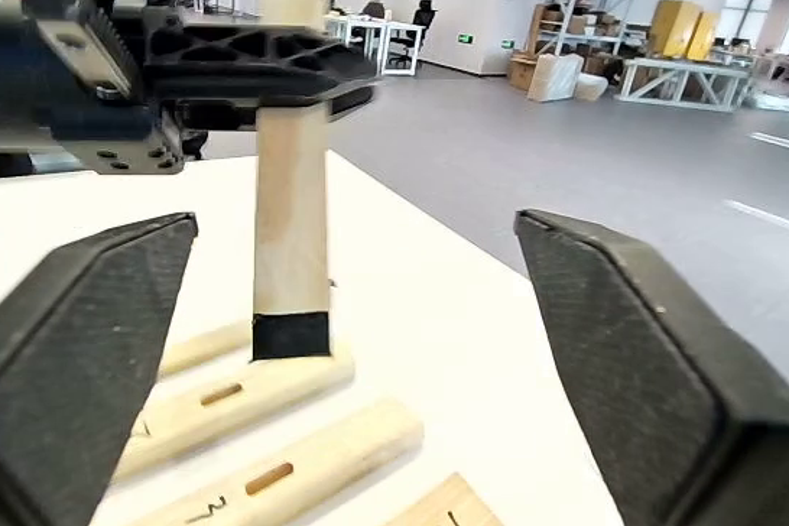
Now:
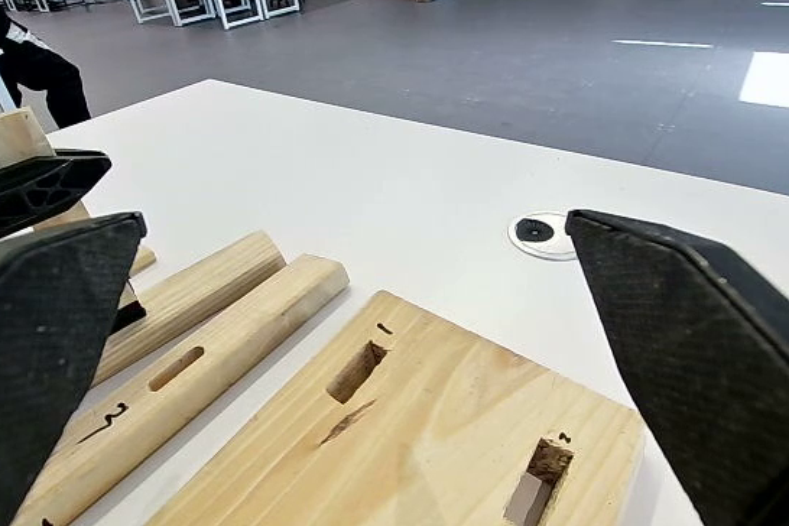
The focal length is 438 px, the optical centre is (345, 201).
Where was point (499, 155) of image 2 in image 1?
hidden
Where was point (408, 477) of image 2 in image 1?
out of view
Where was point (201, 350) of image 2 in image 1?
[291, 468]
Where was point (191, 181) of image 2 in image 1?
hidden
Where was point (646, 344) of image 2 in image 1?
on the gripper
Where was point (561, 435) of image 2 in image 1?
out of view
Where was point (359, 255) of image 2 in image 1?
[436, 411]
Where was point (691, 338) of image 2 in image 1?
on the gripper
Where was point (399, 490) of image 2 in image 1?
out of view
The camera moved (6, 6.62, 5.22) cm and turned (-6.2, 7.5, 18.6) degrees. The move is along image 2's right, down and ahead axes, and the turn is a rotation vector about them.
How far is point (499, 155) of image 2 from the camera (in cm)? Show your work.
In image 1: hidden, so can't triangulate
Depth ≈ 43.3 cm
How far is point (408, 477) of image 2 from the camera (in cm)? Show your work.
In image 1: out of view, so can't triangulate
Depth ≈ 16.9 cm
